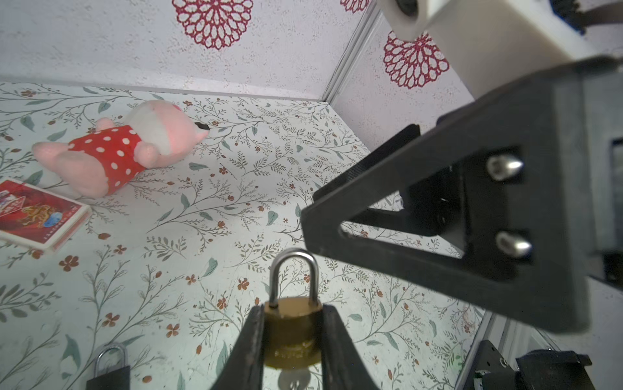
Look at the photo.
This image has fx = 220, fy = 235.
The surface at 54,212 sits 25.2 centimeters from the camera.
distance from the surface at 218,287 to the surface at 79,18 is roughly 48.8 centimeters
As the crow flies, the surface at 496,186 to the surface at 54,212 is 38.6 centimeters.
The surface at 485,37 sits 9.0 centimeters from the camera.
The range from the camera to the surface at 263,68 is 63.0 centimeters.
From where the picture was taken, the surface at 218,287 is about 29.3 centimeters away.
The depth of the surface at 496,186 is 6.3 centimeters.
